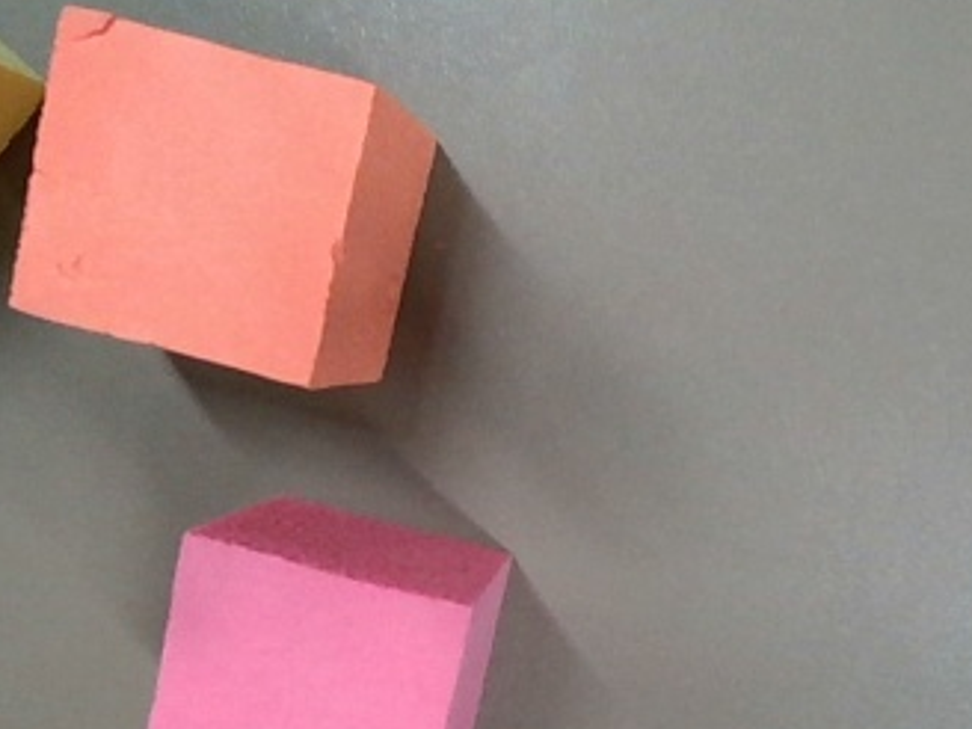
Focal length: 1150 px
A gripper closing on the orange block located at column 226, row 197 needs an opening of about 7.7cm.
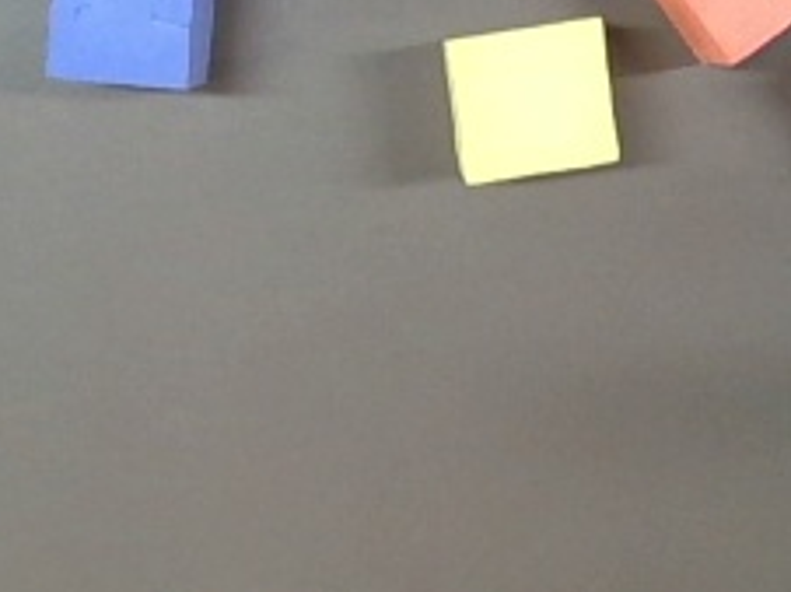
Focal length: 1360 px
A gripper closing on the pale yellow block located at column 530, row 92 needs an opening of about 6.4cm.
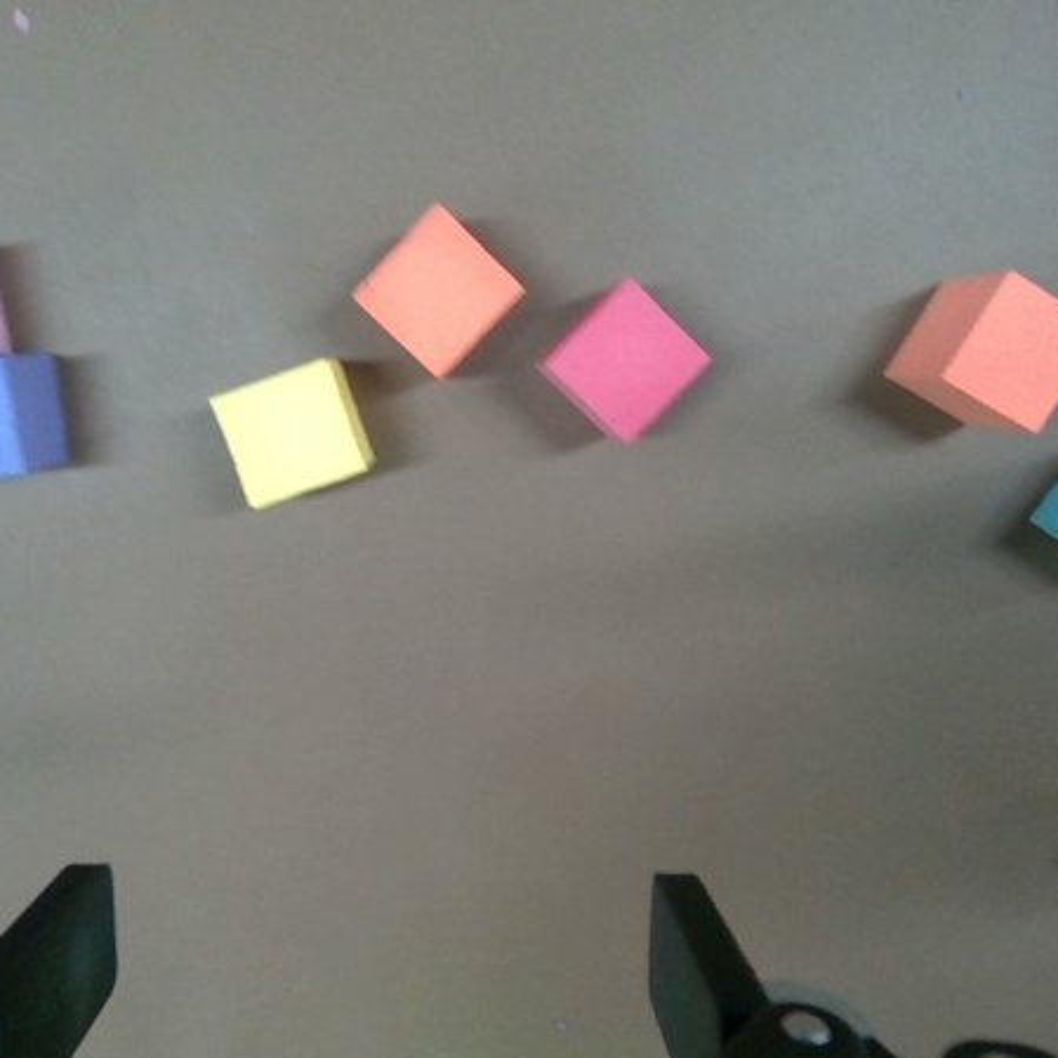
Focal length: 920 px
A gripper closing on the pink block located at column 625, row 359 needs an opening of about 6.4cm.
